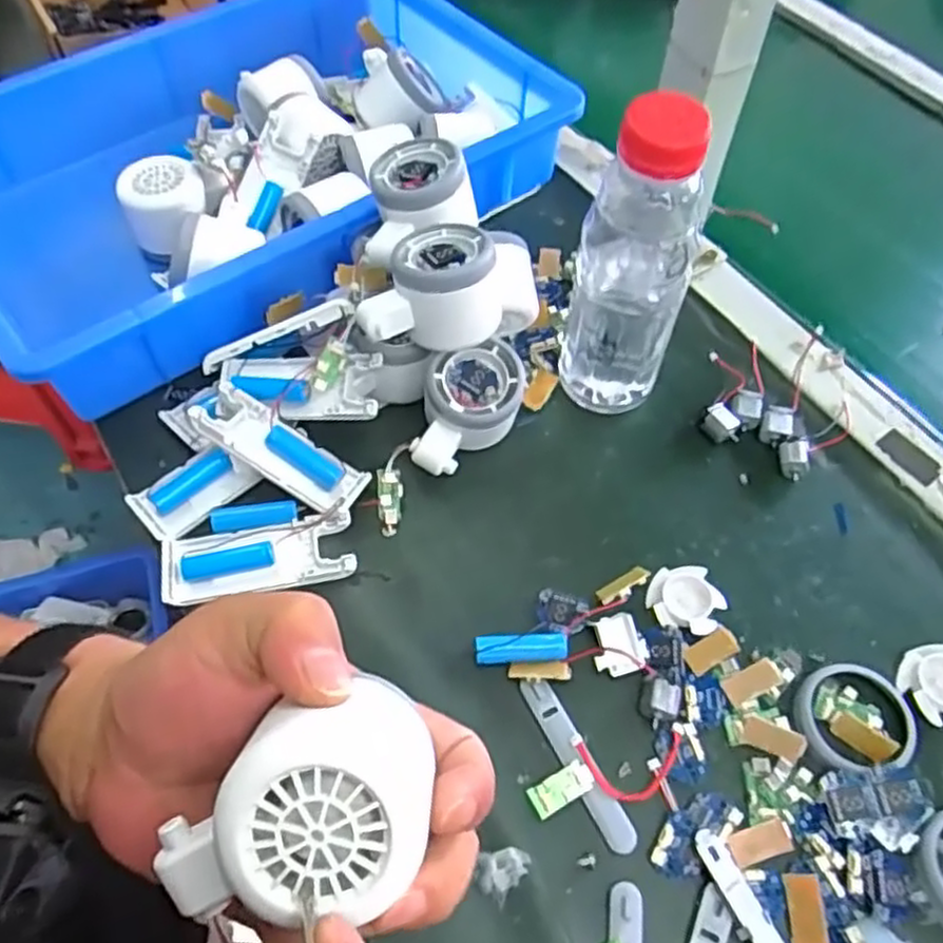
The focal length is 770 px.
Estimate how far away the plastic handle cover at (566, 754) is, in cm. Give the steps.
Opposite edges: (531, 680), (630, 853)
Physical span ≈ 10.1 cm
Span in the image = sqrt((630 - 531)^2 + (853 - 680)^2) = 199 px
Distance from the camera = focal length * physical span / span in the image = 770 * 10.1 / 199 = 39.1 cm
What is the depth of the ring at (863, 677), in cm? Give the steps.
Opposite edges: (793, 719), (916, 719)
Physical span ≈ 6.4 cm
Span in the image = 916 - 793 = 123 px
Distance from the camera = focal length * physical span / span in the image = 770 * 6.4 / 123 = 40.1 cm
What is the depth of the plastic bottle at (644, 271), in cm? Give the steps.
Opposite edges: (671, 90), (603, 414)
Physical span ≈ 18.9 cm
Span in the image = sqrt((671 - 603)^2 + (414 - 90)^2) = 331 px
Distance from the camera = focal length * physical span / span in the image = 770 * 18.9 / 331 = 44.0 cm
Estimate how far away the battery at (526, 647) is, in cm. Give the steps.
Opposite edges: (474, 651), (568, 645)
Physical span ≈ 5.1 cm
Span in the image = sqrt((568 - 474)^2 + (651 - 645)^2) = 94 px
Distance from the camera = focal length * physical span / span in the image = 770 * 5.1 / 94 = 41.8 cm
